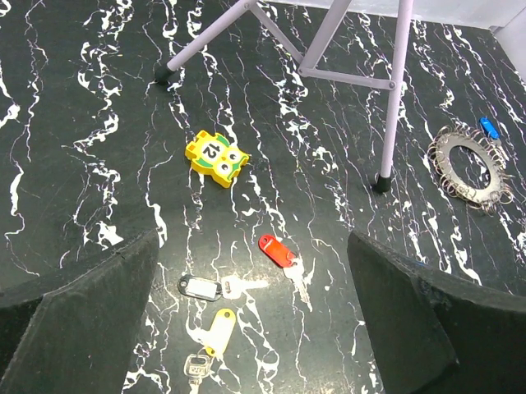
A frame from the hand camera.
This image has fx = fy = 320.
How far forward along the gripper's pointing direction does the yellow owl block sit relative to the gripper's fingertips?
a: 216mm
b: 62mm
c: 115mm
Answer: a
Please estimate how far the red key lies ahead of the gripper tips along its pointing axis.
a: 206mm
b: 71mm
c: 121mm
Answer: c
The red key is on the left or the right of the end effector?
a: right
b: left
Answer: a
